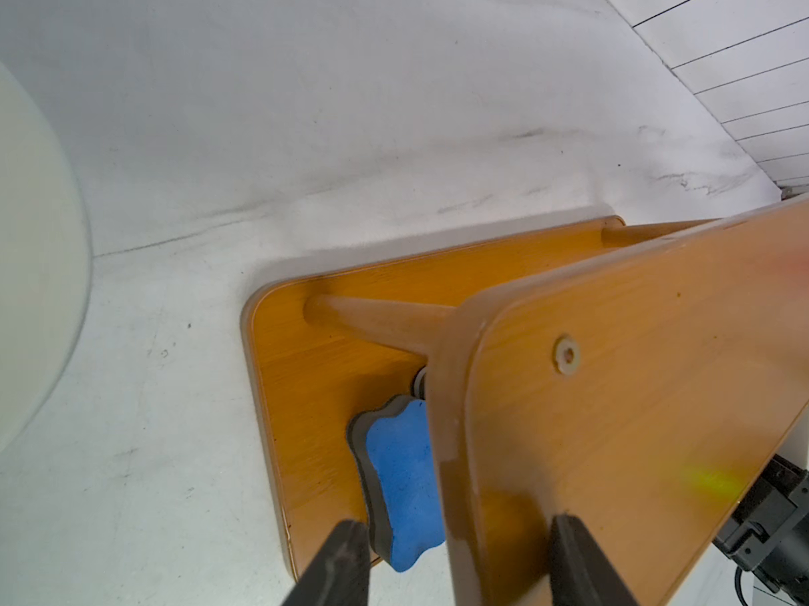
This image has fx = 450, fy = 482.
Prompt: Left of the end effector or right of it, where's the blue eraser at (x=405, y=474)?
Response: left

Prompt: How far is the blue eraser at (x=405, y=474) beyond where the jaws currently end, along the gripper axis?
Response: 0.084 meters

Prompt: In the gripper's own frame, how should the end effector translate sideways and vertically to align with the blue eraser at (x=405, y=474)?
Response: 0.018 meters to the left, 0.078 meters down

